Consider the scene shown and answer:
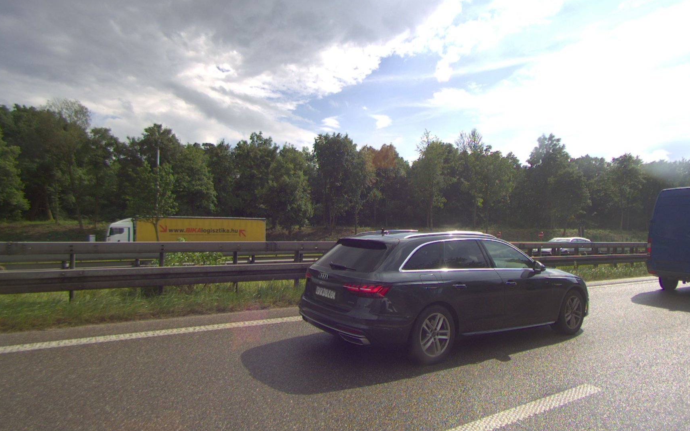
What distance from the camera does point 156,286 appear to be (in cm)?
675

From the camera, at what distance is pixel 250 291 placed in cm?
724

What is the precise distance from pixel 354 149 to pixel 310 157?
829 cm

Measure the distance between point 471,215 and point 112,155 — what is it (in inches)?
2409

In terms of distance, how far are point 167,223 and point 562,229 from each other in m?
65.1

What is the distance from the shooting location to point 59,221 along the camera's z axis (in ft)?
175

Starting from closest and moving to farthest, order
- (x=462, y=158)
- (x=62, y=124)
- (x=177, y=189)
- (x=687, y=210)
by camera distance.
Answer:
(x=687, y=210), (x=177, y=189), (x=62, y=124), (x=462, y=158)

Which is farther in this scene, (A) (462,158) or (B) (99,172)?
(A) (462,158)

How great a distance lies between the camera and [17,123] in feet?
174

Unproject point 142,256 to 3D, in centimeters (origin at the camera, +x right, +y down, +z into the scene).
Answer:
(-463, 90, 886)

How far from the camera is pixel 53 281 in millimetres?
5682

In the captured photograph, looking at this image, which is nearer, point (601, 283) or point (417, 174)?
point (601, 283)

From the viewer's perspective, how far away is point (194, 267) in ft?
22.2

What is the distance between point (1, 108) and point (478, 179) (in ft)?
233

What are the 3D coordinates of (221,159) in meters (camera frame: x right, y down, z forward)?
(-18.12, -7.87, 57.57)

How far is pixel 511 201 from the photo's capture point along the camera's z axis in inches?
3114

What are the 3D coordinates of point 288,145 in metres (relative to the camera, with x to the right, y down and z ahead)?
(-9.35, -11.02, 64.65)

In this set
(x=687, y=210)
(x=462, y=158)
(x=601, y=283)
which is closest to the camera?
(x=687, y=210)

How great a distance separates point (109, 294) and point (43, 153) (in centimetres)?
6254

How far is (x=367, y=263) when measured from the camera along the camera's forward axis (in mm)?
4184

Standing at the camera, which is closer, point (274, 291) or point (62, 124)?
point (274, 291)

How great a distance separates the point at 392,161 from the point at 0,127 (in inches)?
2379

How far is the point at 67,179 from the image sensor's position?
51.2 m
